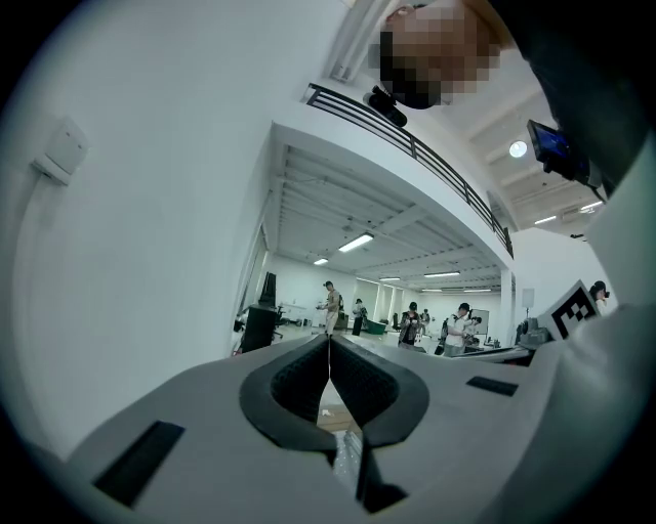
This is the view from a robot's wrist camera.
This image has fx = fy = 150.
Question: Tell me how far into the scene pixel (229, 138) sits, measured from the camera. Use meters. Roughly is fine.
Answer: 0.56 m

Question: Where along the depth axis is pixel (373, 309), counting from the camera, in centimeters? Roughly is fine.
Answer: 575 cm

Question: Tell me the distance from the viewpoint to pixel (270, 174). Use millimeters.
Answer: 1651 mm

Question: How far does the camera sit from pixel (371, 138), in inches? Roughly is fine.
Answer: 51 in

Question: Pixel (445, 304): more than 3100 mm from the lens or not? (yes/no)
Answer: Yes

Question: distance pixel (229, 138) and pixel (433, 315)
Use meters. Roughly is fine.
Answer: 7.61 m

